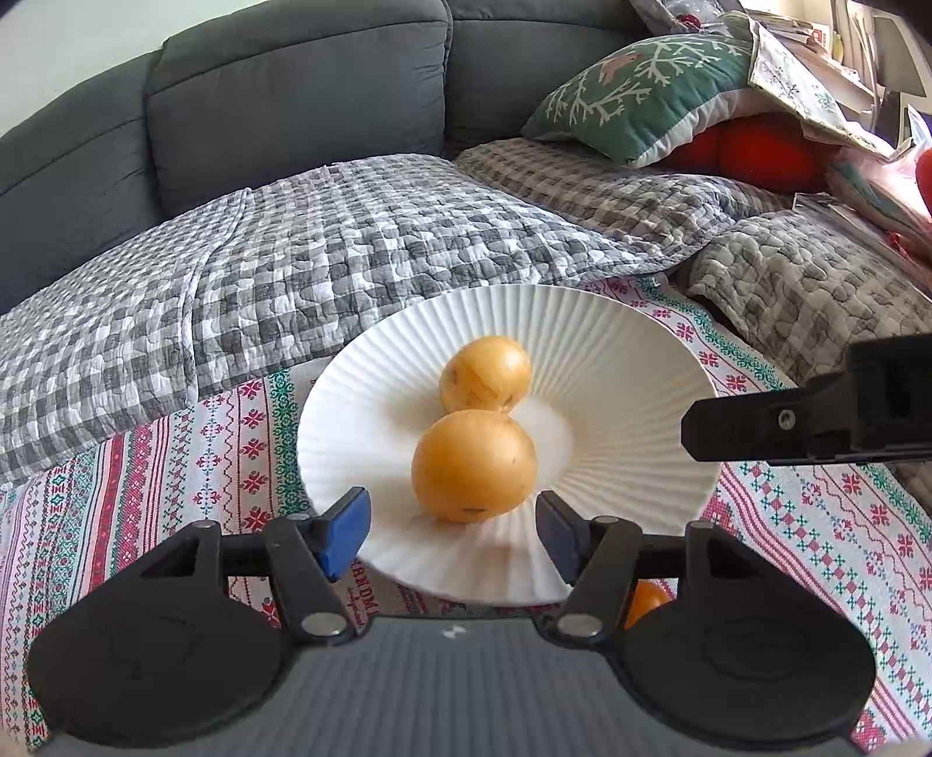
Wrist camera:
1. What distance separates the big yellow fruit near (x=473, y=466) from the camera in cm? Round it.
15 centimetres
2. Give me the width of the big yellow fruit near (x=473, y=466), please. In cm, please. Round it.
5 centimetres
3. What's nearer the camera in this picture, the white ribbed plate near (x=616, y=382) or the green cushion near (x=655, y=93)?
The white ribbed plate
